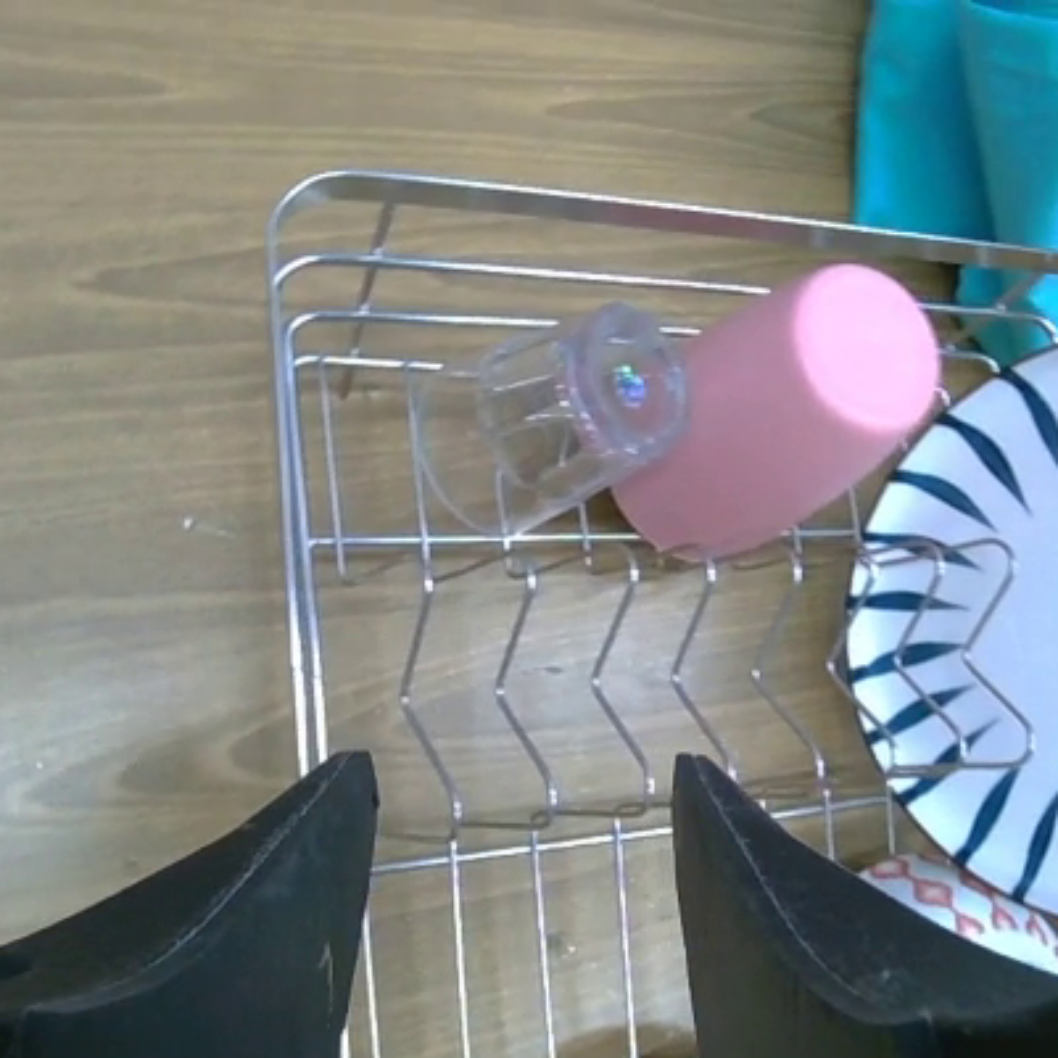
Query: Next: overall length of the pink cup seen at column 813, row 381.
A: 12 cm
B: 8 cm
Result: A: 12 cm
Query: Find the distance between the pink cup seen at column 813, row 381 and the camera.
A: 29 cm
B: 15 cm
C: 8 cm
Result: A: 29 cm
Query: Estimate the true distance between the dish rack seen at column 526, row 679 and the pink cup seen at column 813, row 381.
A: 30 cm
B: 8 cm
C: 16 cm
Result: C: 16 cm
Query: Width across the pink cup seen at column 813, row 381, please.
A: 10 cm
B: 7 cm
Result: B: 7 cm
